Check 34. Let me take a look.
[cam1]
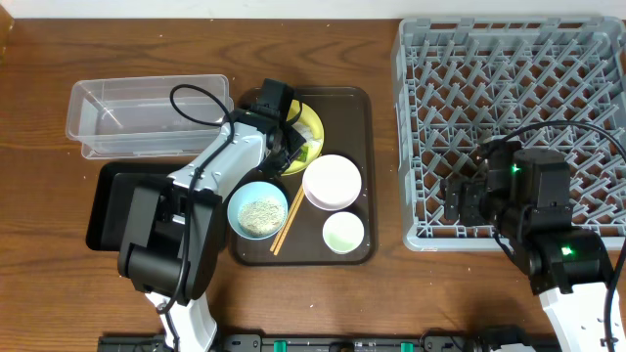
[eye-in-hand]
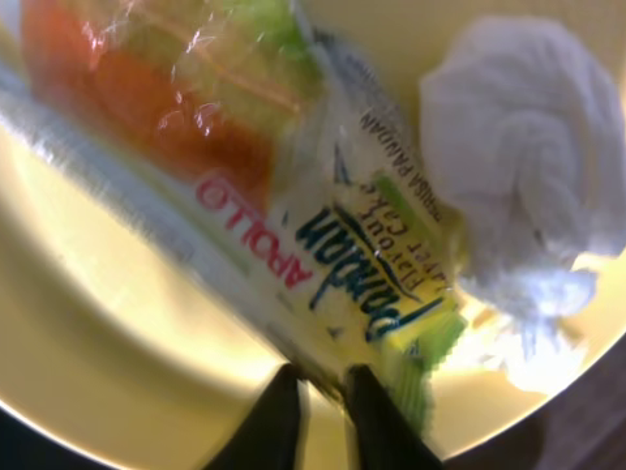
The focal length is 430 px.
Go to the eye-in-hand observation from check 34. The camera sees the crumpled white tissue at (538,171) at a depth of 92 millimetres.
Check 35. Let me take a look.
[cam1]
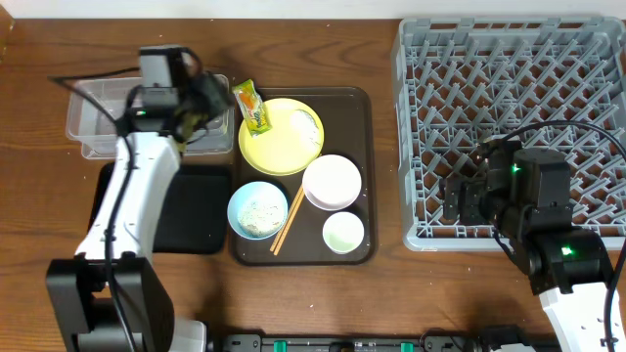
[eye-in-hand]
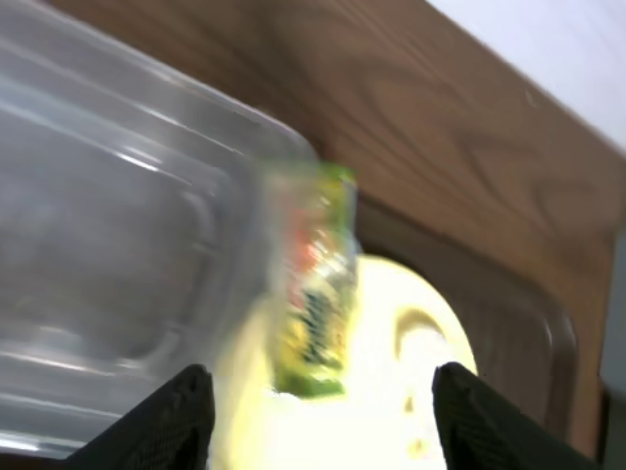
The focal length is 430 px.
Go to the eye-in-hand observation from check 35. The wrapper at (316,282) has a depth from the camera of 245 millimetres.
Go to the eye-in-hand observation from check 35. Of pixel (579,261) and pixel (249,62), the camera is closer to pixel (249,62).
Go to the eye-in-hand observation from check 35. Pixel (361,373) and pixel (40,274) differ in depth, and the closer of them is pixel (40,274).
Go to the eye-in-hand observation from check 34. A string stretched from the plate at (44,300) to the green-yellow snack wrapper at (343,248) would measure 64 millimetres.
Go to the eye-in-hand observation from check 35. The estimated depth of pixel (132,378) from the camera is 225 millimetres.
